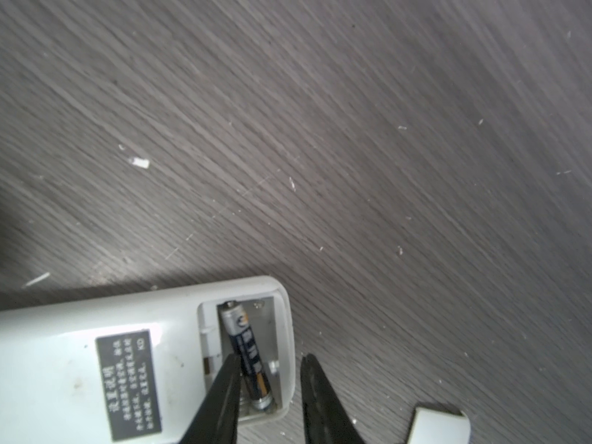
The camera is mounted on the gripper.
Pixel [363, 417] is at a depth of 0.064 m.
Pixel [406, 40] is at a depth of 0.117 m.
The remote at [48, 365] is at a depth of 0.076 m.
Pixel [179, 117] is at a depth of 0.095 m.
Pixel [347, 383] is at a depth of 0.125 m.
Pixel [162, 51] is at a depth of 0.091 m.
